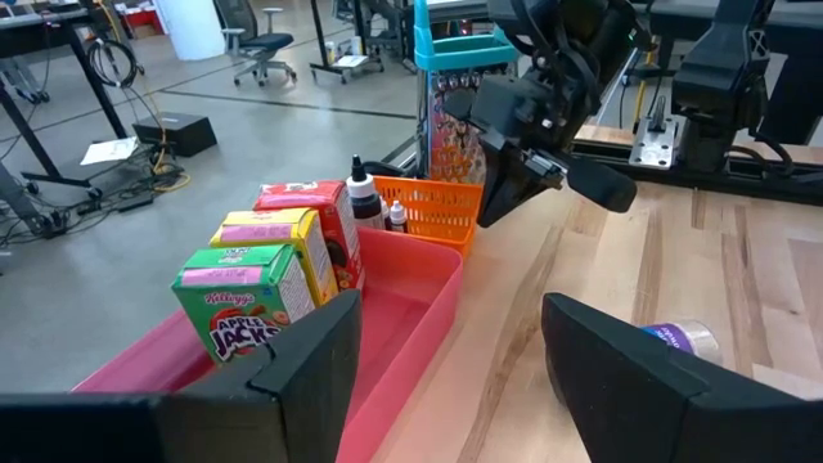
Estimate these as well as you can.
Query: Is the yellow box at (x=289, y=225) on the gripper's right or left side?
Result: Left
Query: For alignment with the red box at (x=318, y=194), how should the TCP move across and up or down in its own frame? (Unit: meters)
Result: Left 0.091 m / down 0.031 m
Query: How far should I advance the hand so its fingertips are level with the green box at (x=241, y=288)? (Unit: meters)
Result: Roughly 0.141 m
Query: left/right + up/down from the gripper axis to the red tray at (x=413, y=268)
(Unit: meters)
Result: Left 0.013 m / down 0.109 m
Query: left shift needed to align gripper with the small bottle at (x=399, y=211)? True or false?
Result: True
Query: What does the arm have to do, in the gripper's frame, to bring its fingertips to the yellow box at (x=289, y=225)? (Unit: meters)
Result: Left 0.103 m / down 0.042 m / forward 0.192 m
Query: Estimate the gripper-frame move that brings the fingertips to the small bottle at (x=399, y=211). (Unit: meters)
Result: Left 0.029 m / down 0.081 m / forward 0.357 m
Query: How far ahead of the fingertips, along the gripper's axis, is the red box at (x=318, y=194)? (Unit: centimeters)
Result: Roughly 23.9 cm
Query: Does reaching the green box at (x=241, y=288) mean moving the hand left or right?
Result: Left
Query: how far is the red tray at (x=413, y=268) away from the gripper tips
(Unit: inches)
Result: Roughly 11.3 in
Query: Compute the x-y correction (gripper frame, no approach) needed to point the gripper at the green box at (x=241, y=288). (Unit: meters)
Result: Left 0.122 m / down 0.067 m
